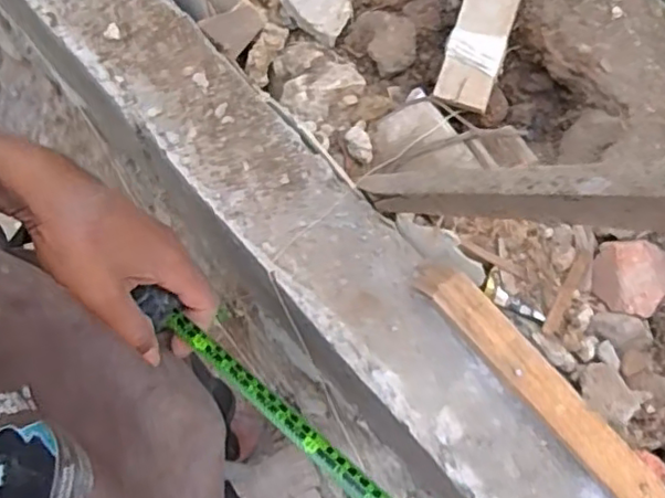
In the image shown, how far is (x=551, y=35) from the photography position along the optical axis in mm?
710

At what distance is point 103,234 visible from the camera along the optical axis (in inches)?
15.70

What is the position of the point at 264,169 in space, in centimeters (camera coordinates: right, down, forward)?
(-7.2, -9.0, 71.9)

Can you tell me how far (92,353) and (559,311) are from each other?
1.597ft

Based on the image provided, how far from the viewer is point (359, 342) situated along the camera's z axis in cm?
67.4

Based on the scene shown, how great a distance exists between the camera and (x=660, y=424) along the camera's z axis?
2.161ft

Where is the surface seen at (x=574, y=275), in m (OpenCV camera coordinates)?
(0.257, 0.025, 0.689)

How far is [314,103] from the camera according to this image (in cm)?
75.3

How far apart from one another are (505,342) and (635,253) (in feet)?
0.560

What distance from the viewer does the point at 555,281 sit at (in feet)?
2.251

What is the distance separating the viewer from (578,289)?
69.4 centimetres

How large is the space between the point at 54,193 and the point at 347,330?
1.176 feet

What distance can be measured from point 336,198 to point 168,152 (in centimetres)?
19.1

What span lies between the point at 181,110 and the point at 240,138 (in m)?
0.075

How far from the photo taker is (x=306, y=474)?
1.329 meters

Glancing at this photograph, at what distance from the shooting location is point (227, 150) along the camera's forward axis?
0.726 metres

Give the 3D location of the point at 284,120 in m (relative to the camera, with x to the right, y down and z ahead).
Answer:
(-0.052, -0.147, 0.732)

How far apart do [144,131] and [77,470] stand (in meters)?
0.507
